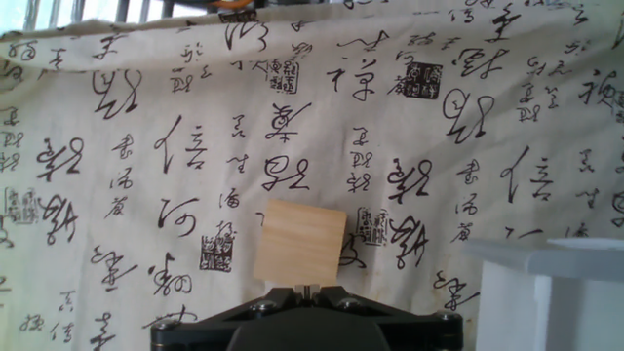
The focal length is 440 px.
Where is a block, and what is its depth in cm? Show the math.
Position in the image: (299, 243)
Opposite edges: (260, 239), (340, 253)
Span in pixels = √((340 - 260)² + (253 - 239)²) = 81 px
Real span ≈ 5.9 cm
Depth = focal length × real span / span in pixels = 440 × 5.9 / 81 = 32.0 cm
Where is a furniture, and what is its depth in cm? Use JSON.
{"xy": [551, 287], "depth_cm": 19.1}
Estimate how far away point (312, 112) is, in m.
0.383
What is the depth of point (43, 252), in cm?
37.1
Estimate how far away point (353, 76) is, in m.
0.385
